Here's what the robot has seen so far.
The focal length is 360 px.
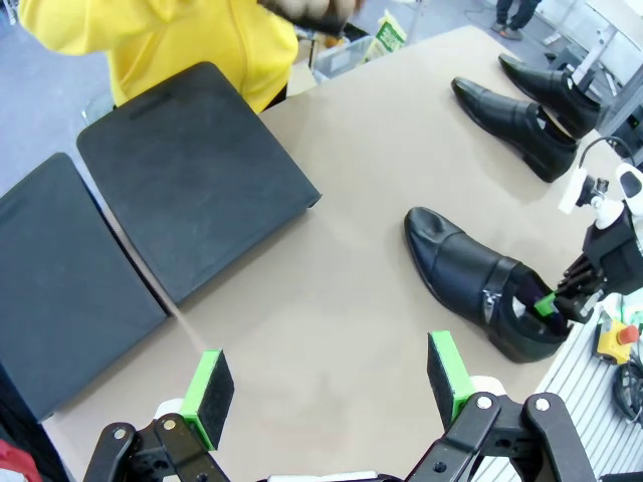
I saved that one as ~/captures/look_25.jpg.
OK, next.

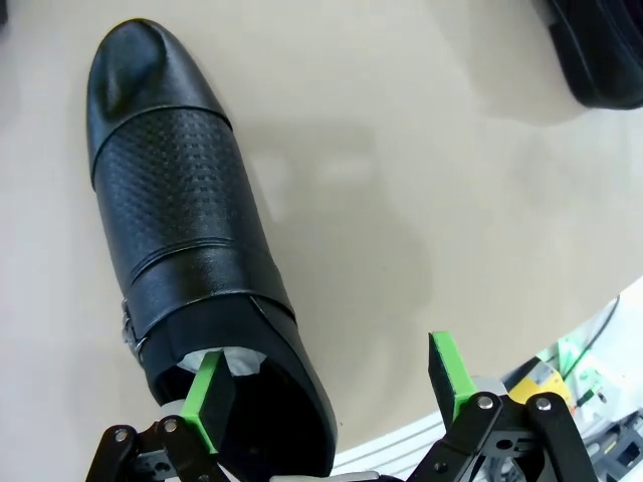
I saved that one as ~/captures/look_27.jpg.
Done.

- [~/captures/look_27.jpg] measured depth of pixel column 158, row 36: 16.4 centimetres.
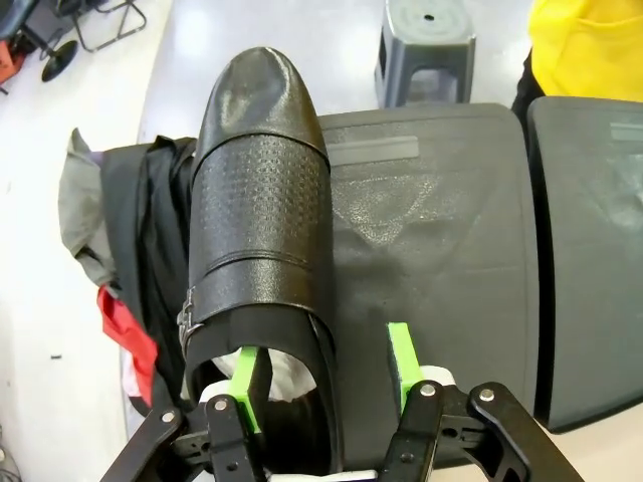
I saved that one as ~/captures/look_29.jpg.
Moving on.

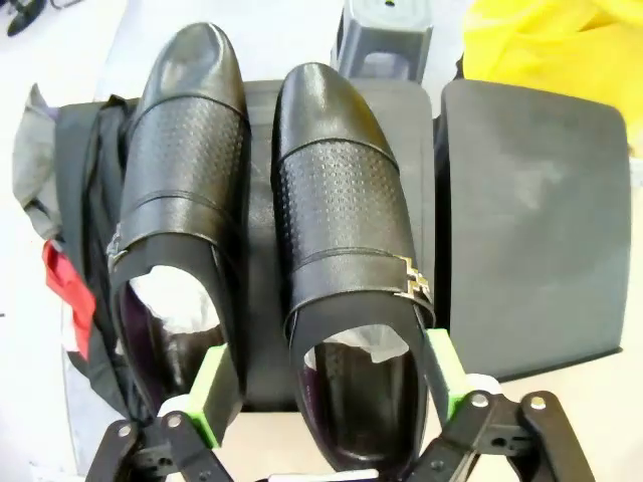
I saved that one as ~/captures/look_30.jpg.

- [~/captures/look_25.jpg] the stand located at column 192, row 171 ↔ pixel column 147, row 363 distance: 23.9 centimetres.
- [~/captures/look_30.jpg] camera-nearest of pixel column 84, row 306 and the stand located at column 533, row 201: The stand located at column 533, row 201.
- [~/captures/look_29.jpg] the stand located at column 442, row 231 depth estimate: 22.4 centimetres.
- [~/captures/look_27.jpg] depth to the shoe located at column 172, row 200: 15.0 centimetres.
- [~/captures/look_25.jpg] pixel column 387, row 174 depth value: 54.5 centimetres.
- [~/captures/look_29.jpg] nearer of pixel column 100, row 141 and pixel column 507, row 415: Pixel column 507, row 415.
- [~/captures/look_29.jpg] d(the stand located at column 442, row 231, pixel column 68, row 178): 65.2 centimetres.
